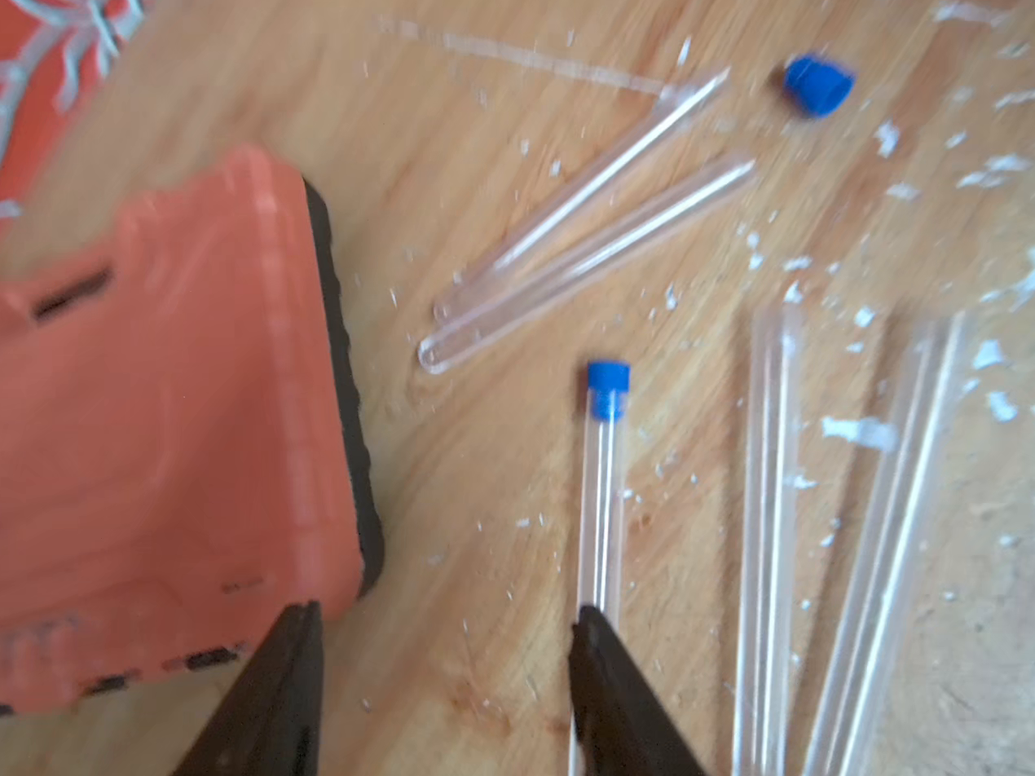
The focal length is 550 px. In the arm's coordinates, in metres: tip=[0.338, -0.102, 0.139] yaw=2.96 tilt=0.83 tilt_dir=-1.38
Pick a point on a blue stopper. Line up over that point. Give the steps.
Blue stopper: pixel (606, 388)
Spot straight below the gripper: (578, 561)
Gap right in the image ≈ 0.017 m
Gap up in the image ≈ 0.059 m
Image right, in the arm's axes = (cos(yaw), sin(yaw)) = (cos(2.96), sin(2.96)) = (-0.984, 0.181)
Image up, in the arm's axes = (-sin(yaw), cos(yaw)) = (-0.181, -0.984)
Move = gap right × image right + gap up × image up = 0.017 × (-0.984, 0.181) + 0.059 × (-0.181, -0.984) = (-0.027, -0.055) m
Target = tip + move = (0.338, -0.102) + (-0.027, -0.055) = (0.311, -0.157) m
Distance to move = √((-0.027)² + (-0.055)²) = 0.061 m
Already lined up (within 0.02 m)? 0.061 ≥ 0.02, so no
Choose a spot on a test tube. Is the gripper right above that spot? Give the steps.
Test tube: pixel (602, 493)
Spot straight below the gripper: (578, 561)
Gap right in the image ≈ 0.011 m
Gap up in the image ≈ 0.023 m
Image right, in the arm's axes = (cos(yaw), sin(yaw)) = (cos(2.96), sin(2.96)) = (-0.984, 0.181)
Image up, in the arm's axes = (-sin(yaw), cos(yaw)) = (-0.181, -0.984)
Move = gap right × image right + gap up × image up = 0.011 × (-0.984, 0.181) + 0.023 × (-0.181, -0.984) = (-0.015, -0.021) m
Target = tip + move = (0.338, -0.102) + (-0.015, -0.021) = (0.323, -0.123) m
Distance to move = √((-0.015)² + (-0.021)²) = 0.026 m
Lined up (within 0.02 m)? 0.026 ≥ 0.02, so no
